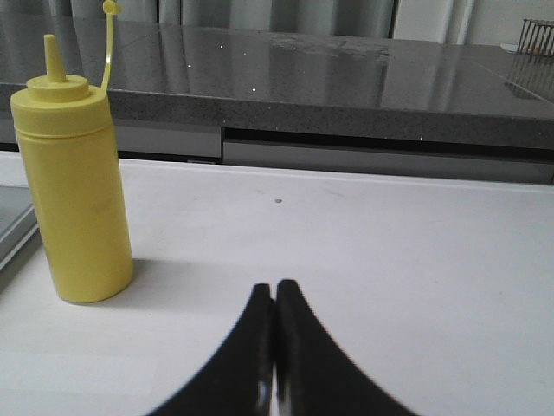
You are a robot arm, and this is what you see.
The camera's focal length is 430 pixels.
Q1. Along the viewing direction, how far away is the surface at (178, 219)?
A1. The surface at (178, 219) sits about 467 millimetres away.

Q2. Okay, how far behind the yellow bottle located at (74, 182) does the surface at (296, 113) sit?
A2. Close to 247 millimetres.

Q3. Between the surface at (98, 159) and the surface at (507, 27), what's closest to the camera?
A3. the surface at (98, 159)

